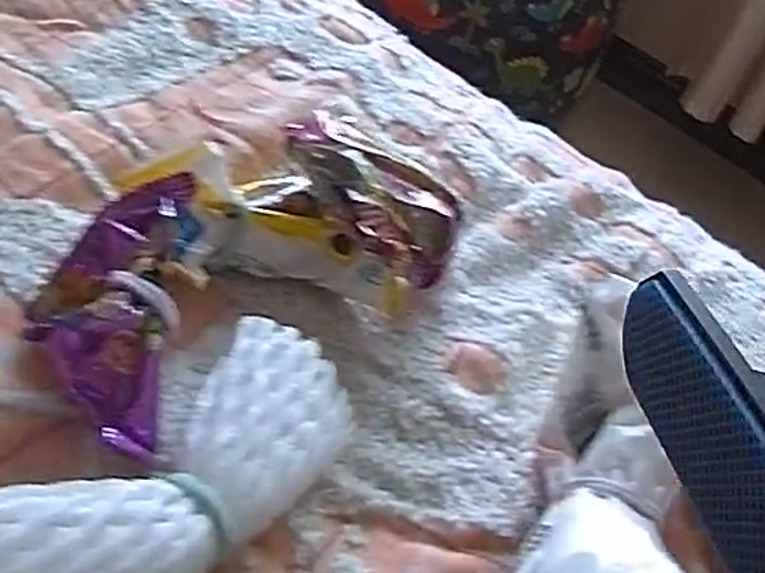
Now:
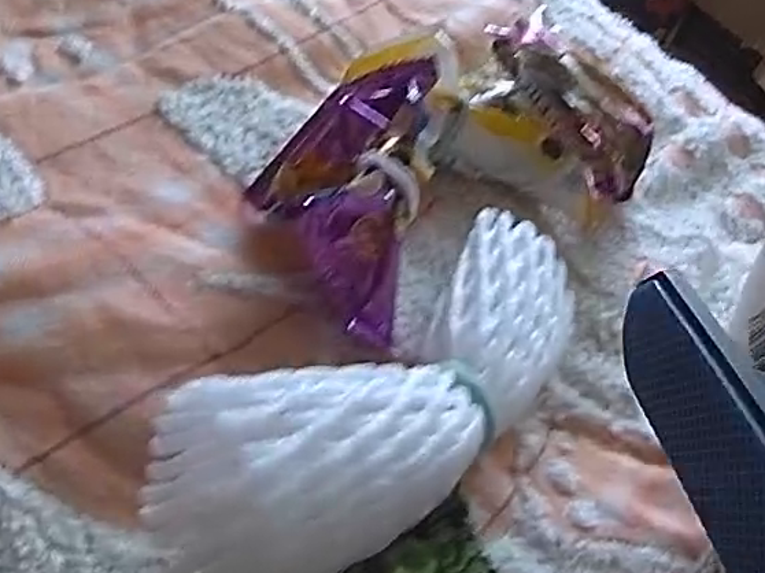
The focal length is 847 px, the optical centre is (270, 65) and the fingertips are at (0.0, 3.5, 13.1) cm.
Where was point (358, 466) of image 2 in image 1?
out of view
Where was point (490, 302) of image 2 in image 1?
[232, 412]
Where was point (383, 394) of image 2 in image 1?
[84, 508]
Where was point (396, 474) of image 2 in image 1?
out of view
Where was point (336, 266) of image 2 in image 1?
[89, 381]
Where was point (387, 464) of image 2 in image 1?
[88, 572]
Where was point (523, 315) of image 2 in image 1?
[267, 424]
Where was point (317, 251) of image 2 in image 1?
[68, 369]
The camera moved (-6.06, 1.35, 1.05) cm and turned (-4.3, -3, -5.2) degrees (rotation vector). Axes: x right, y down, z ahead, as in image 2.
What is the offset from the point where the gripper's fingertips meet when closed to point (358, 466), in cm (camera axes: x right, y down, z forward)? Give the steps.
Match in image 1: out of view, so can't triangulate
Depth: about 14.4 cm
Right of the camera: about 1.6 cm
Down from the camera: about 7.4 cm
From the fingertips = (right, down, depth) - fingertips = (1.6, 7.4, 14.4) - (0.0, 3.5, 13.1) = (1.6, 3.9, 1.3) cm
Would the fingertips close on that exact spot? no
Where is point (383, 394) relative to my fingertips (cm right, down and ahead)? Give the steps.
Match in image 1: (84, 508)
Lens distortion: too large to triangulate
Depth: about 15.7 cm
Right of the camera: about 2.2 cm
Down from the camera: about 6.5 cm
From the fingertips = (right, down, depth) - fingertips = (2.2, 6.5, 15.7) - (0.0, 3.5, 13.1) = (2.2, 3.0, 2.6) cm
Would the fingertips close on that exact spot? no
